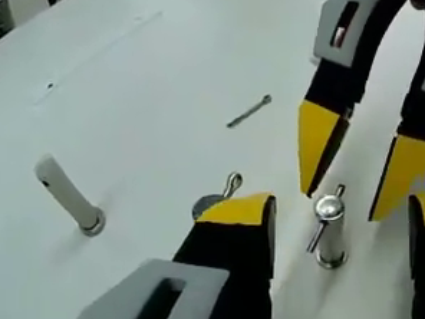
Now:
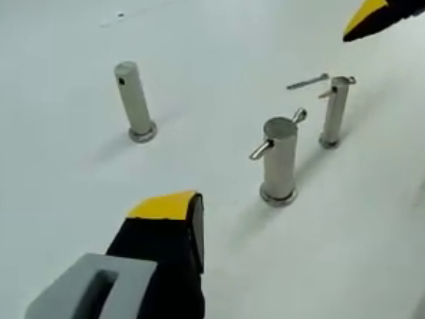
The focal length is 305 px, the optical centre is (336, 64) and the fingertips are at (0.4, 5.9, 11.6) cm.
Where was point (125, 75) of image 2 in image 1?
[47, 177]
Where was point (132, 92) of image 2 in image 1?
[62, 188]
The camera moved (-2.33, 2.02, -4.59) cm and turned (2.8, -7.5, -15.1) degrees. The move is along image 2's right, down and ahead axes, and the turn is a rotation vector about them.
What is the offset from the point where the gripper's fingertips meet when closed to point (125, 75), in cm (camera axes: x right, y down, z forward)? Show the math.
In image 1: (47, 177)
Lens distortion: too large to triangulate
Estimated depth ≈ 18.1 cm
Right of the camera ≈ -15.1 cm
Down from the camera ≈ 0.8 cm
Offset = (right, down, depth) - fingertips = (-15.1, 0.8, 18.1) - (0.4, 5.9, 11.6) = (-15.5, -5.1, 6.5) cm
Between the fingers? no
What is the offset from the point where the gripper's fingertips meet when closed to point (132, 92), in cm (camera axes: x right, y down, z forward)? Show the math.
In image 1: (62, 188)
Lens distortion: too large to triangulate
Estimated depth ≈ 19.0 cm
Right of the camera ≈ -15.2 cm
Down from the camera ≈ 2.0 cm
Offset = (right, down, depth) - fingertips = (-15.2, 2.0, 19.0) - (0.4, 5.9, 11.6) = (-15.6, -3.9, 7.4) cm
Between the fingers? no
